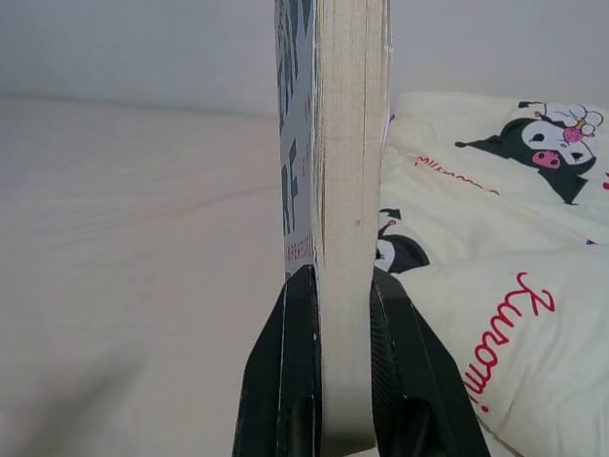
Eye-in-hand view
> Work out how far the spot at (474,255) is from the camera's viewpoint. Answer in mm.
~495 mm
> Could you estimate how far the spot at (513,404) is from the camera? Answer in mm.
~356 mm
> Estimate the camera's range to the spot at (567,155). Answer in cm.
~64.8 cm
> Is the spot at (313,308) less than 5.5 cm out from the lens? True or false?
false
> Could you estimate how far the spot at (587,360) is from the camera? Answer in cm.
~34.6 cm
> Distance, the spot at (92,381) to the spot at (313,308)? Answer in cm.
~48.0 cm
